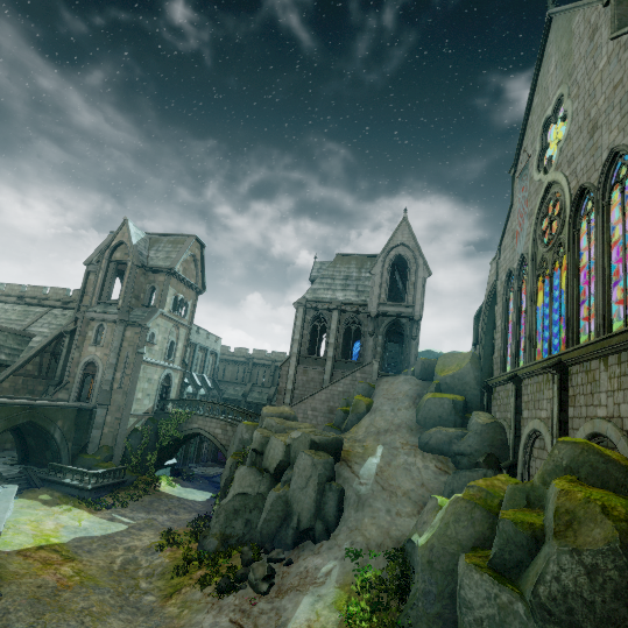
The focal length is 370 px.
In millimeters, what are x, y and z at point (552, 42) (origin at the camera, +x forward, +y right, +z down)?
(22319, 13010, -14808)

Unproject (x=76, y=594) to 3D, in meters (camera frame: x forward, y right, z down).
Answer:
(13.26, -9.23, 10.90)

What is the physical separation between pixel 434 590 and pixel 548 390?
976 centimetres

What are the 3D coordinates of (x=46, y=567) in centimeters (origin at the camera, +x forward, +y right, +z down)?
(1439, -1129, 1071)

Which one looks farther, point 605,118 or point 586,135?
point 586,135

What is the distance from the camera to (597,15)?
17267 millimetres

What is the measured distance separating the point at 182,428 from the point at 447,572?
85.2 ft

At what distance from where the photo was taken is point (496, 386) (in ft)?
78.1

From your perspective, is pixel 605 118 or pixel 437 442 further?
pixel 437 442

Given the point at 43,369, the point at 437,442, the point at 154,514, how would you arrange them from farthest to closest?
the point at 43,369
the point at 154,514
the point at 437,442

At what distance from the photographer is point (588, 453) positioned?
423 inches

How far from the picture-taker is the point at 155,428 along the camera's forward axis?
3166 centimetres

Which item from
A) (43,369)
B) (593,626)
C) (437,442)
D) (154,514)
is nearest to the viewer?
(593,626)

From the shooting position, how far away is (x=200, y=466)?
1723 inches

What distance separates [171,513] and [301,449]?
1347 centimetres

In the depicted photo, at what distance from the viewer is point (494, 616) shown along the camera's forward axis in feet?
28.6

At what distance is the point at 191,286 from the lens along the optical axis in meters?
37.6

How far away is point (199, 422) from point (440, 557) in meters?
24.5

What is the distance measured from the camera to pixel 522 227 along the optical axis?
23.5m

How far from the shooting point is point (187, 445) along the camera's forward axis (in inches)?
1633

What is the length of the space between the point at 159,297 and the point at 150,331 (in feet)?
11.5

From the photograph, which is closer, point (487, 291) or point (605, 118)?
point (605, 118)

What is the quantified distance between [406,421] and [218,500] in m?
14.9
